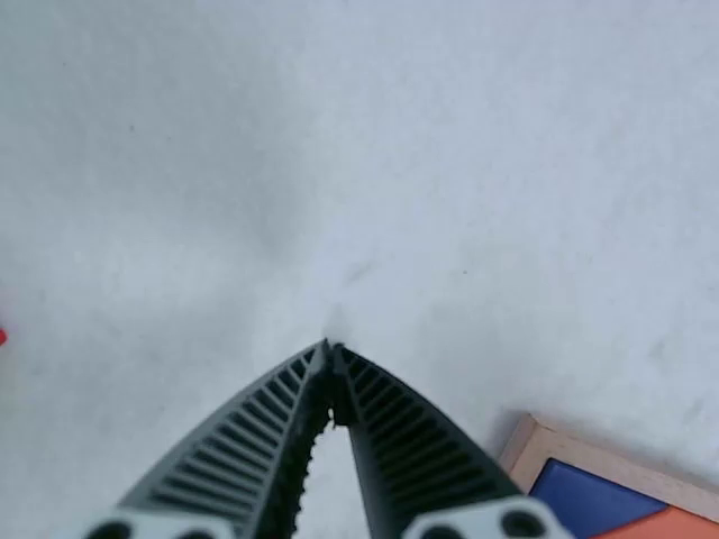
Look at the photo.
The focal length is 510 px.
point (x=387, y=489) distance from viewpoint:
87 mm.
point (x=269, y=472) z-depth:
88 mm.
range point (x=134, y=267) to point (x=269, y=472):
86 mm.
point (x=658, y=500) camera depth:
170 mm.
range point (x=15, y=268) to point (x=387, y=489):
126 mm.
point (x=134, y=267) camera depth:
148 mm.
